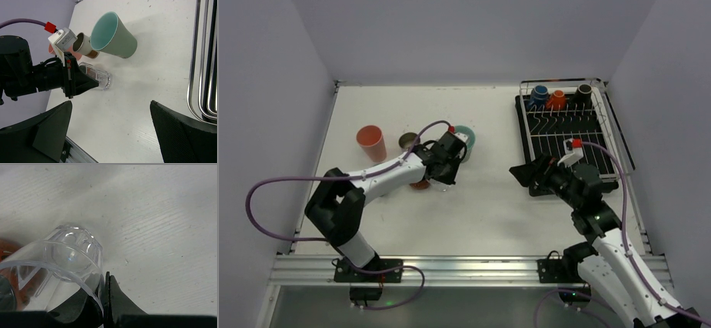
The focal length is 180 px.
Which is nearer to us in this shot, the point at x=66, y=311 or the point at x=54, y=199?
A: the point at x=66, y=311
B: the point at x=54, y=199
A
How far is the point at x=163, y=234 away from the point at x=54, y=204?
A: 4.6 inches
B: 3.2 inches
A
Checking: how far is the point at x=136, y=217 from my camera right now?
A: 4.9 inches
B: 3.2 inches
C: 2.1 inches
D: 7.5 inches
D
Tell me the distance from the camera to the point at x=195, y=192.
A: 7.2 inches
B: 3.4 inches
C: 1.6 inches
A
Now find how far the point at x=66, y=311 is from the point at x=136, y=217.
A: 8.5 inches
B: 5.5 inches
B
Give the depth of the point at x=116, y=173 relative to the camera.
A: 12.1 inches
B: 37.3 inches
C: 21.3 inches
D: 6.9 inches
D
